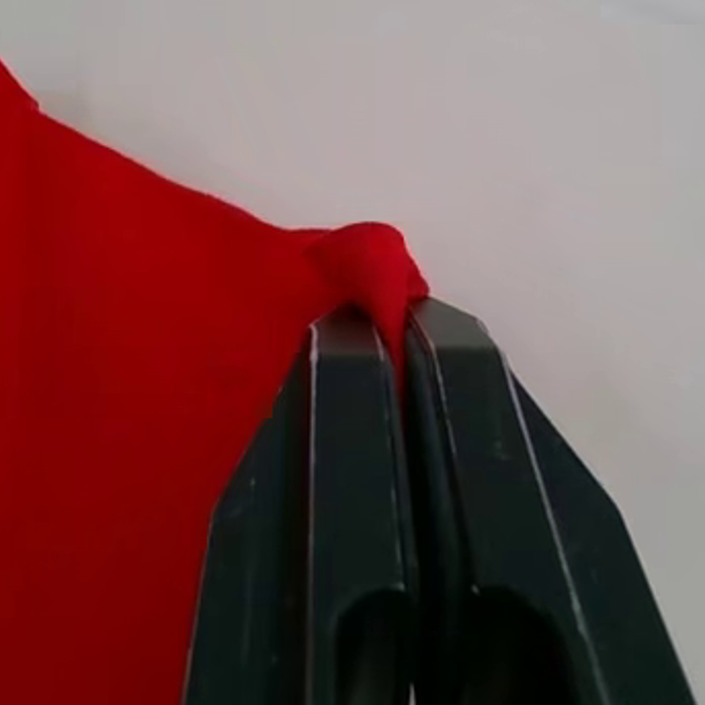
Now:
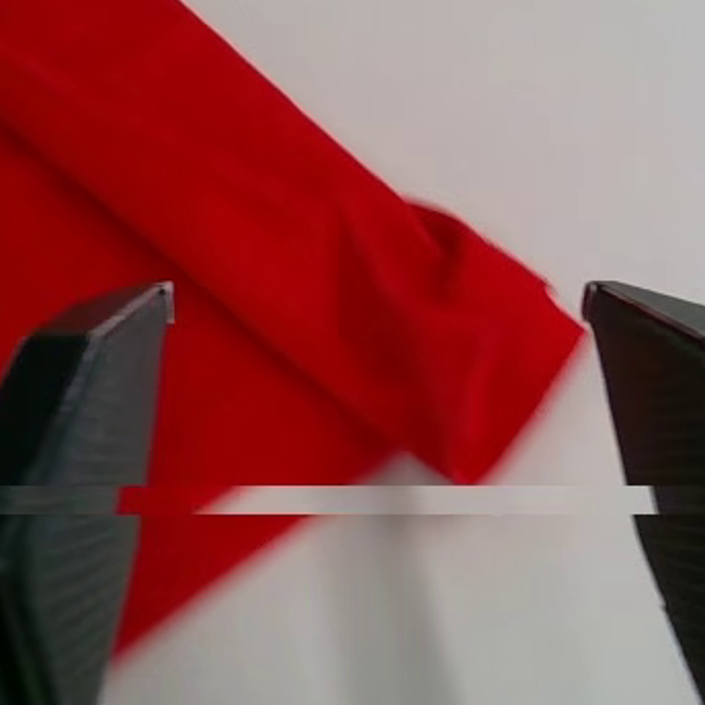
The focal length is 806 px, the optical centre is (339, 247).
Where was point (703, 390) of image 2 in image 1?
on the gripper
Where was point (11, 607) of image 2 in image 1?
on the gripper
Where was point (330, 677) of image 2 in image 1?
out of view
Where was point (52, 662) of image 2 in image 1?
on the gripper
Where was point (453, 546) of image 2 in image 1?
out of view
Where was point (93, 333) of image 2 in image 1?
on the gripper
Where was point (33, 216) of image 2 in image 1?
out of view
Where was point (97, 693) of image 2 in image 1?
on the gripper
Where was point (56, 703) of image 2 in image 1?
on the gripper
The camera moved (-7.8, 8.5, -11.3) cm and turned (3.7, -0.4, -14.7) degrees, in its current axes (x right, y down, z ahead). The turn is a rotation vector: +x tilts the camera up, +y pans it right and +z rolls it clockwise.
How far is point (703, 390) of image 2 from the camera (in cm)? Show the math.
In image 1: it moves with the camera, so can't triangulate
Depth ≈ 7.4 cm
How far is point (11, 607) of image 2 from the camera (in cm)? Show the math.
In image 1: it moves with the camera, so can't triangulate
Depth ≈ 6.0 cm
